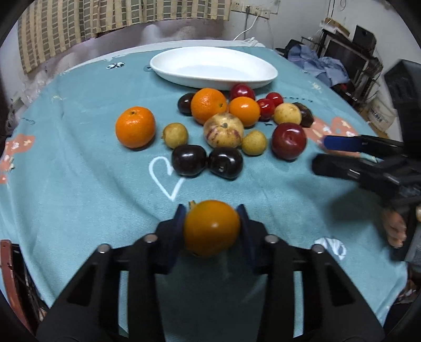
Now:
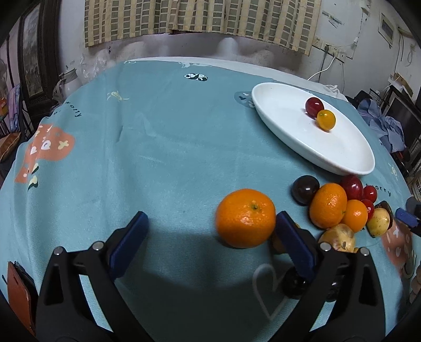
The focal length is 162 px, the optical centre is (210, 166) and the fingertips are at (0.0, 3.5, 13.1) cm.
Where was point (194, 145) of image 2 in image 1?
[110, 105]
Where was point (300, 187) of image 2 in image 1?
[181, 101]
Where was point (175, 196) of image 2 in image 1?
[97, 135]
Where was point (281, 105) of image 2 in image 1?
[180, 61]
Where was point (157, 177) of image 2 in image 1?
[87, 130]
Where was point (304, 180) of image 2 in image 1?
[184, 97]
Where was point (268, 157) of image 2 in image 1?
[162, 95]
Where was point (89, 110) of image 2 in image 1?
[40, 116]
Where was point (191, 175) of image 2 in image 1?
[107, 121]
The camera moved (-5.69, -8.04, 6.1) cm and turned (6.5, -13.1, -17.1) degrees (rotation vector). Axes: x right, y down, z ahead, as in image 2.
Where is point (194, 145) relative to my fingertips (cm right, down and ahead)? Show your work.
Match in image 1: (110, 105)
Lens distortion: too large to triangulate
Depth: about 18.4 cm
Right of the camera = (x - centre x) * depth / focal length = (194 - 210) * 18.4 / 162 = -1.8 cm
Down from the camera = (y - centre y) * depth / focal length = (145 - 166) * 18.4 / 162 = -2.4 cm
From the fingertips = (right, down, depth) - fingertips = (-1.8, -2.4, 18.4) - (0.0, 3.5, 13.1) = (-1.8, -5.9, 5.3) cm
If I closed now, would that point be between the fingertips? no
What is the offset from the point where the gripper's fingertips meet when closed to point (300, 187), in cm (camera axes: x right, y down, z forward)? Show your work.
Match in image 1: (181, 101)
Lens distortion: too large to triangulate
Depth: about 13.9 cm
Right of the camera: about 8.8 cm
Down from the camera: about 2.0 cm
From the fingertips = (right, down, depth) - fingertips = (8.8, 2.0, 13.9) - (0.0, 3.5, 13.1) = (8.8, -1.5, 0.8) cm
If I closed now, would that point be between the fingertips? no
